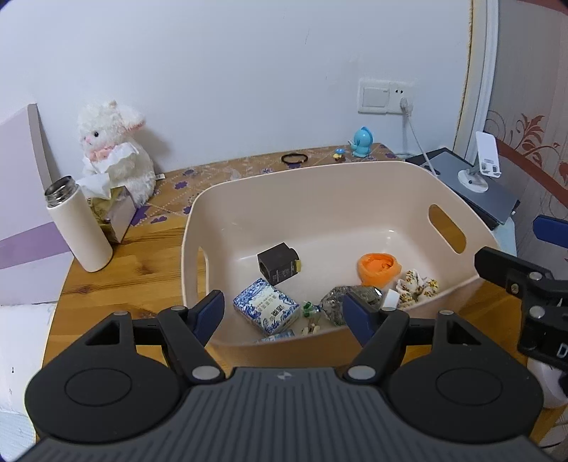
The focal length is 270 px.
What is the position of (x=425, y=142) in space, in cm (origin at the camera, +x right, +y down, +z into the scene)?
(44.7, -28.8, 73.3)

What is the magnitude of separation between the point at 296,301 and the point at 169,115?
485 millimetres

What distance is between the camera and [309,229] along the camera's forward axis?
14.85 inches

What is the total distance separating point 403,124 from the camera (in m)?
0.675

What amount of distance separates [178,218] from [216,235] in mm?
172

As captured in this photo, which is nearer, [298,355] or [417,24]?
[298,355]

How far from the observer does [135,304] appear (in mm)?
320

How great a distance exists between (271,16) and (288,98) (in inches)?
7.99

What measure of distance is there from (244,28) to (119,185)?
40.9cm

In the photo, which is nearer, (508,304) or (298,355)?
(298,355)

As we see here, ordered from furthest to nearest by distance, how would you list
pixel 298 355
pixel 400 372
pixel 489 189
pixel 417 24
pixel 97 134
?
pixel 489 189 → pixel 417 24 → pixel 97 134 → pixel 298 355 → pixel 400 372

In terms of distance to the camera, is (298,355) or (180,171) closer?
(298,355)

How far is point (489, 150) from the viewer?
51.1cm

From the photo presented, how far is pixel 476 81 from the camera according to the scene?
583 millimetres

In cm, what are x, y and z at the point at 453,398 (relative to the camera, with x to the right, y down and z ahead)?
(3.9, 3.9, 4.3)

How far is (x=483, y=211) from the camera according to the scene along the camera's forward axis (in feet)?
1.712

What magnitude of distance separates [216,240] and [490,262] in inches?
11.69

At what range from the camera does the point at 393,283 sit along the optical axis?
320 mm

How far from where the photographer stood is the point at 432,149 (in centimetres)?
75.9

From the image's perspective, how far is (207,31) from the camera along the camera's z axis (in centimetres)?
41.3

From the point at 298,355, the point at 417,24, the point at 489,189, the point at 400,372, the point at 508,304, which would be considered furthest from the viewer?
the point at 489,189

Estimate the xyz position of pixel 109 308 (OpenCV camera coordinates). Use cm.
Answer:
(-25.7, 11.0, 31.2)

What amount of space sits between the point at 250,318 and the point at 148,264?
0.672 feet
